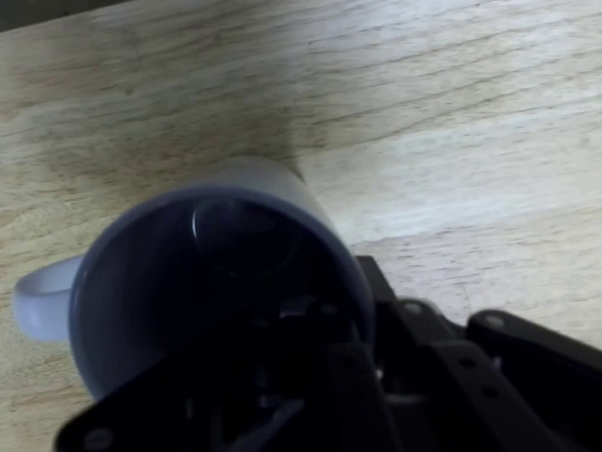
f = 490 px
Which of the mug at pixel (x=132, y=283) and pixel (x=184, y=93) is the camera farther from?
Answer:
Of the mug at pixel (x=132, y=283) and pixel (x=184, y=93), the camera is farther from pixel (x=184, y=93).
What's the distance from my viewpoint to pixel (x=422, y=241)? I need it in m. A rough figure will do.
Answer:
Looking through the camera, pixel (x=422, y=241) is about 0.26 metres away.
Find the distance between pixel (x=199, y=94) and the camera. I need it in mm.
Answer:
Along the camera's viewing axis, pixel (x=199, y=94) is 240 millimetres out.
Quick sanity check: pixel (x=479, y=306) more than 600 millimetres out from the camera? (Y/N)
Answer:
N
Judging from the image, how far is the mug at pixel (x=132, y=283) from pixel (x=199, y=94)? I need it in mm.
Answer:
The Euclidean distance from the mug at pixel (x=132, y=283) to pixel (x=199, y=94) measures 114 millimetres.
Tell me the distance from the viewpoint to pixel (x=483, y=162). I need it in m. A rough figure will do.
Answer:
Pixel (x=483, y=162) is at a depth of 0.25 metres.
